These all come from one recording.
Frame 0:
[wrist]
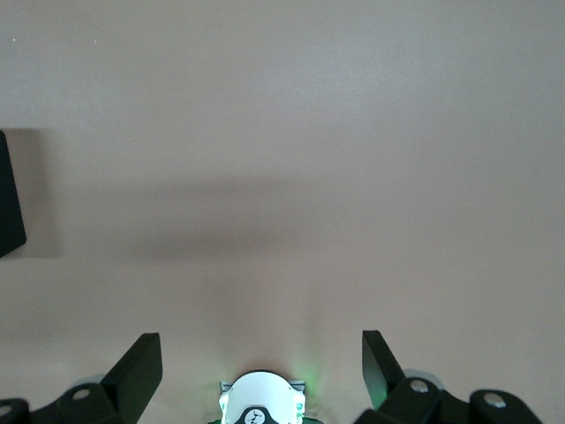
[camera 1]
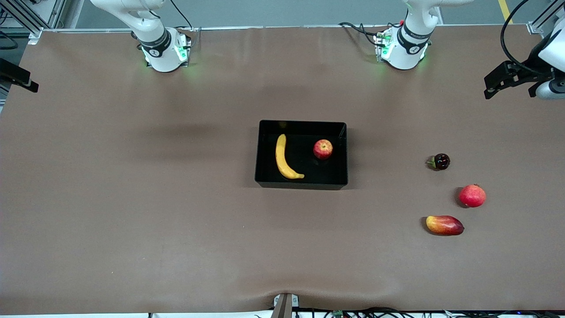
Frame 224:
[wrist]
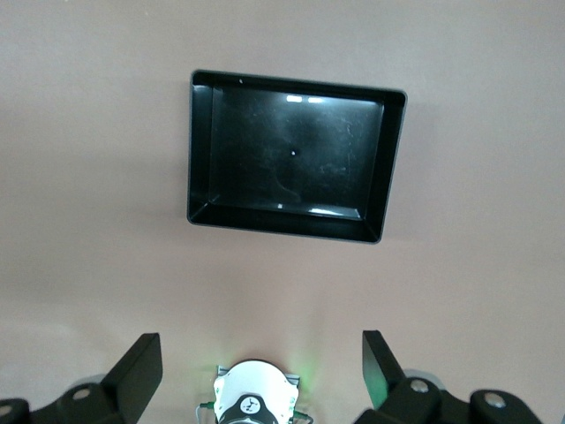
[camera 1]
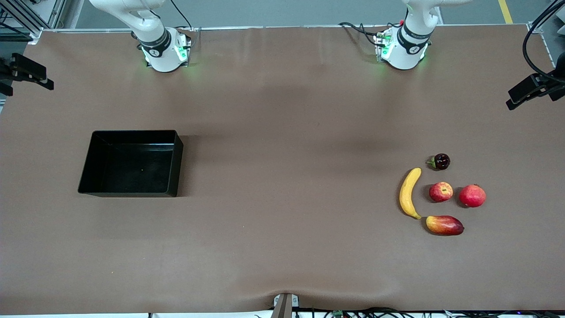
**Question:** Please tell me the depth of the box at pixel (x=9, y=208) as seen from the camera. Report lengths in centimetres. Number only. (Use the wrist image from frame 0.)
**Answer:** 61.8

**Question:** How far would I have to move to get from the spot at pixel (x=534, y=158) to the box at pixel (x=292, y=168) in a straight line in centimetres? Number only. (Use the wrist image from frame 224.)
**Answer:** 42.8

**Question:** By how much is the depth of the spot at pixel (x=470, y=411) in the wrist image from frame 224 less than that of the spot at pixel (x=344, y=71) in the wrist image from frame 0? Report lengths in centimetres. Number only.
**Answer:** 47.8

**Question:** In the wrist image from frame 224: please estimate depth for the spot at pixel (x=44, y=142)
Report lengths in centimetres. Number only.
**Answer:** 64.4

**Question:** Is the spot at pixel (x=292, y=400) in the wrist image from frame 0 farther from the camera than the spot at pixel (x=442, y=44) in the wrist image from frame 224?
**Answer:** Yes

